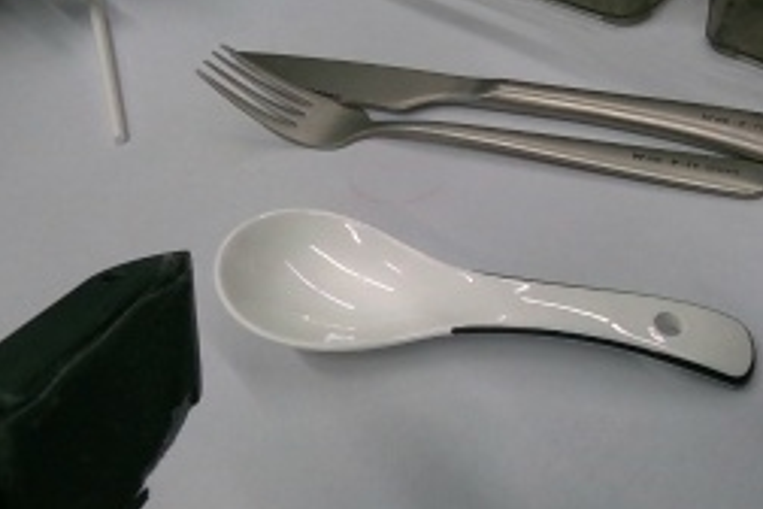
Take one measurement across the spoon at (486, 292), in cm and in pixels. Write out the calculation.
Physical span ≈ 12.4 cm
Edges: (215, 273), (707, 308)
Span in pixels = √((707 − 215)² + (308 − 273)²) = 493 px
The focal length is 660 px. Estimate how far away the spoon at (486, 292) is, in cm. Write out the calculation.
Distance from the camera = focal length × physical span / span in pixels = 660 × 12.4 / 493 = 16.6 cm
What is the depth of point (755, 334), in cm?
15.4
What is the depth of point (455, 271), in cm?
17.7
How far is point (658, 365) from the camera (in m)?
0.154
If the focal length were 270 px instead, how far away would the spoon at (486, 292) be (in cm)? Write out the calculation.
Distance from the camera = focal length × physical span / span in pixels = 270 × 12.4 / 493 = 6.8 cm
